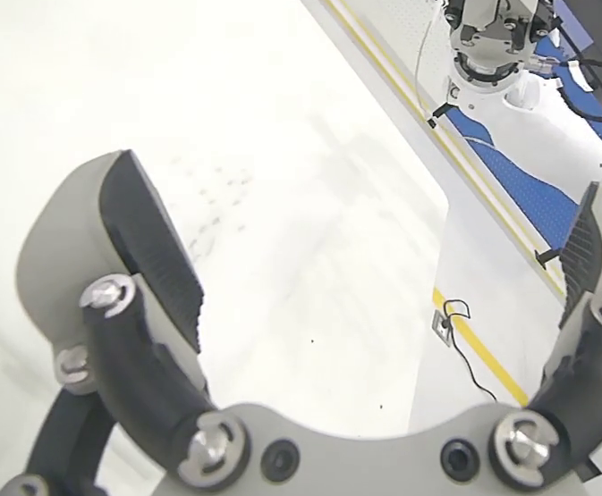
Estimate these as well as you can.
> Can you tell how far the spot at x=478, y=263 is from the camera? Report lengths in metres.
2.518 metres
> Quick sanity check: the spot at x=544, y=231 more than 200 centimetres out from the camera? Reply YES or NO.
YES
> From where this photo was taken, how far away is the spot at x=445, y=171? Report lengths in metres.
2.906 metres
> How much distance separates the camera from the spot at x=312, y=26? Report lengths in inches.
24.9 inches
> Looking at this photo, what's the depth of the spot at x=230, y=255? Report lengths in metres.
0.325 metres
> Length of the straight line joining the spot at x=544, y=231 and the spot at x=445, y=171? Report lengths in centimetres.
110.8 centimetres
